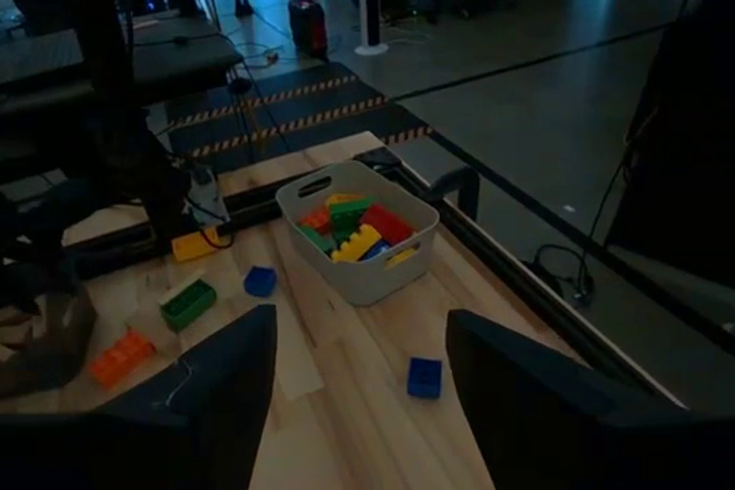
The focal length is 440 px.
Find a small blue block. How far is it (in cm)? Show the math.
Location: (425, 368)
Endpoints: (423, 398), (425, 360)
Size in the image = √((425 - 423)² + (398 - 360)²) = 38 px
Physical size ≈ 3.6 cm
Distance = focal length × physical size / size in the image = 440 × 3.6 / 38 = 41.7 cm
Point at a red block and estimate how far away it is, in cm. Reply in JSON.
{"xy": [380, 218], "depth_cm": 55.9}
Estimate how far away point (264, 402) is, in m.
0.093
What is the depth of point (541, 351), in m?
0.079
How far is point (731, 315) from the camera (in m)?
1.435
